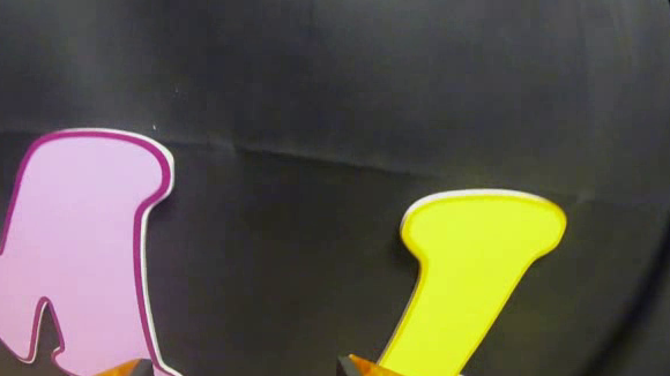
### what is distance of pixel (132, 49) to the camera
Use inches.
~8.3 inches.

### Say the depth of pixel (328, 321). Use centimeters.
~29.7 centimeters.

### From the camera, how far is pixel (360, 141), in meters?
~0.255 meters.

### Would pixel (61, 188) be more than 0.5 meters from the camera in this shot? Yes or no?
No.

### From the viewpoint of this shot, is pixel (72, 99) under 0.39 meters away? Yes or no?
Yes.

